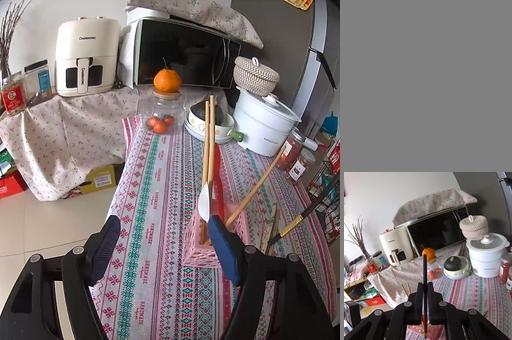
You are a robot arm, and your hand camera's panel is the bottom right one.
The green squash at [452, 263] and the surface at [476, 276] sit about 169 mm from each other.
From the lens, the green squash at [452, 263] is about 531 mm away.
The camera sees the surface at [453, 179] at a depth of 786 mm.
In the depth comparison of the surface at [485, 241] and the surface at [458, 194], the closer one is the surface at [485, 241].
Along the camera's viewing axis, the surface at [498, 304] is 290 mm out.
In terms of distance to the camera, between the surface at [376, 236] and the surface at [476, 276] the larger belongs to the surface at [376, 236].
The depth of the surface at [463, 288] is 466 mm.
